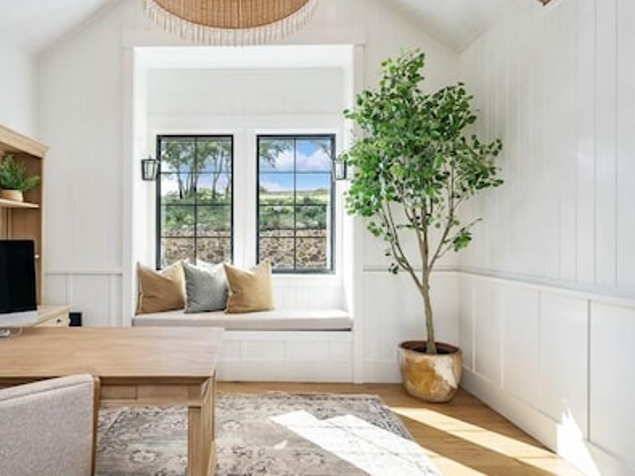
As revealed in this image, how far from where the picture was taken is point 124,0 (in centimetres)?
365

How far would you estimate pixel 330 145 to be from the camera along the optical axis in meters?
4.62

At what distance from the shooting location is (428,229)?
389 cm

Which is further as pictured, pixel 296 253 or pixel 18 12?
pixel 296 253

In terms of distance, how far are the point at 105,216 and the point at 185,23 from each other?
242cm

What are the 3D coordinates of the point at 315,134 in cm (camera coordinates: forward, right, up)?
(458, -5, 103)

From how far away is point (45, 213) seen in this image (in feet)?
11.5

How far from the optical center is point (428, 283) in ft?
12.1

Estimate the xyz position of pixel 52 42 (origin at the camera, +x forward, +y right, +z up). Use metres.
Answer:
(3.55, -2.25, 1.66)

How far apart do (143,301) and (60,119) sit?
172 cm

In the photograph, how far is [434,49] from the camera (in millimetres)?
4011

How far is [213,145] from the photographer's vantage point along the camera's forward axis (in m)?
4.44

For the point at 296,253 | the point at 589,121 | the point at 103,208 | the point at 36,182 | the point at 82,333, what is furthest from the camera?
the point at 296,253

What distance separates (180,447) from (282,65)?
11.2 feet

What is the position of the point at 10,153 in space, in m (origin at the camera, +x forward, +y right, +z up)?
(3.10, -2.30, 0.63)

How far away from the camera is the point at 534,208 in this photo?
3.07 meters

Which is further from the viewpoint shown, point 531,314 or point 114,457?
point 531,314

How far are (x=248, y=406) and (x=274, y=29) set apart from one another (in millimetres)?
2468

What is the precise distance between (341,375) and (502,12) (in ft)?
9.58

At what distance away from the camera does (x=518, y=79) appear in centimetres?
325

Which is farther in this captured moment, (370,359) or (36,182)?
(370,359)

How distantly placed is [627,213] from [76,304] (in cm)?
371

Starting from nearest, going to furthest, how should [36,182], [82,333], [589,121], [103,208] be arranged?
[82,333]
[589,121]
[36,182]
[103,208]
